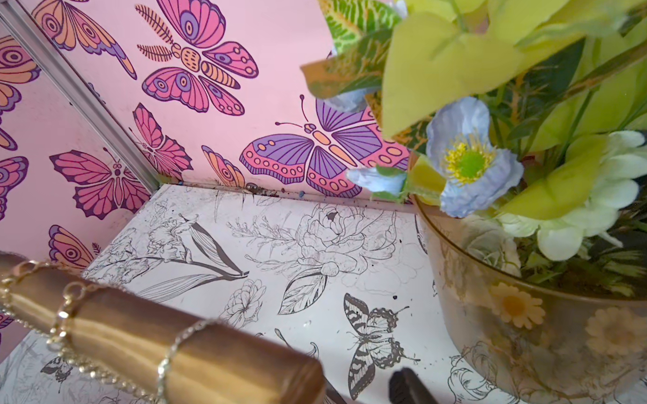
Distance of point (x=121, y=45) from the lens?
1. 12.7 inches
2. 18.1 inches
2.
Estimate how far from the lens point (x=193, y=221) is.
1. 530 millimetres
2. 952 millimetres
1.
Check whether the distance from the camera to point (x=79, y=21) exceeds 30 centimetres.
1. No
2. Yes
2.
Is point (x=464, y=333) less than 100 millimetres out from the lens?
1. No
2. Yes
1.
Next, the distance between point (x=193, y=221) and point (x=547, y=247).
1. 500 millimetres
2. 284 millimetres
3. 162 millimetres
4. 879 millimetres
1.
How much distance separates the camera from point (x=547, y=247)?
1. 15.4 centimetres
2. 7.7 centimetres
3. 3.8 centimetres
1.
